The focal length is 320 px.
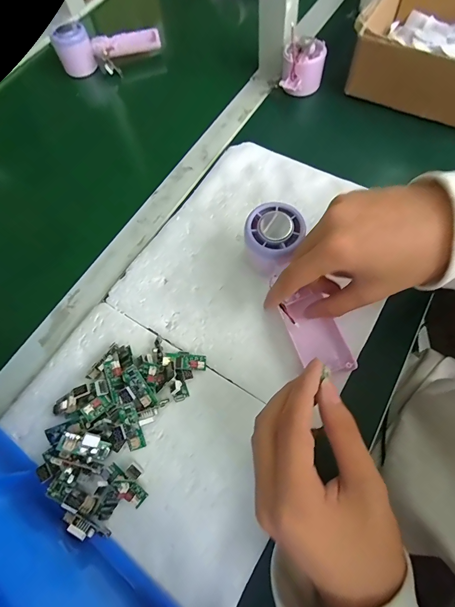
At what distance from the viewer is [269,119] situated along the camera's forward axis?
1.577 feet

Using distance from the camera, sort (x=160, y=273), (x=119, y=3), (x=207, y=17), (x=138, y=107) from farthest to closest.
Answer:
(x=207, y=17) → (x=138, y=107) → (x=119, y=3) → (x=160, y=273)

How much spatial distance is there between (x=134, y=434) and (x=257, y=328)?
0.466ft

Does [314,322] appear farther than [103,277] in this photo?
No

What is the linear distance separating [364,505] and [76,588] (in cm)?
17.6

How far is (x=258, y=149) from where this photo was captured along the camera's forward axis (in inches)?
15.73

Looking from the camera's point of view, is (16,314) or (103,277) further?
(16,314)

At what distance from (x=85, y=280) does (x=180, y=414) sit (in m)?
0.188

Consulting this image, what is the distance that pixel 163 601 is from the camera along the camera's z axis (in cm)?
22.1

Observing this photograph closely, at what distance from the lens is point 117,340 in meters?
0.308

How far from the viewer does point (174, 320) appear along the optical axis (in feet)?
1.046

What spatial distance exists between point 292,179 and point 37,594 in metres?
0.412

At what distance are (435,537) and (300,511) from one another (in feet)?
0.623

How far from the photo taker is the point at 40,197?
0.779 metres

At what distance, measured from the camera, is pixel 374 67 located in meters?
0.396

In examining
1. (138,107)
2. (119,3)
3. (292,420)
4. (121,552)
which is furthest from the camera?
(138,107)

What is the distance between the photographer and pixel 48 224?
2.604 ft

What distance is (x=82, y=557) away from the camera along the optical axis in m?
0.213

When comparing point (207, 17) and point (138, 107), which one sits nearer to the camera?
point (138, 107)

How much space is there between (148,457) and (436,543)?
249mm

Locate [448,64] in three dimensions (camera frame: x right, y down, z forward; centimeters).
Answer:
(24.9, -26.9, 35.5)

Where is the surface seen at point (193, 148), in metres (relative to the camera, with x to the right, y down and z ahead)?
(-0.046, -0.209, 0.427)

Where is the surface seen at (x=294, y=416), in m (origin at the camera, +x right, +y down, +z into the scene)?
(0.039, 0.067, 0.187)
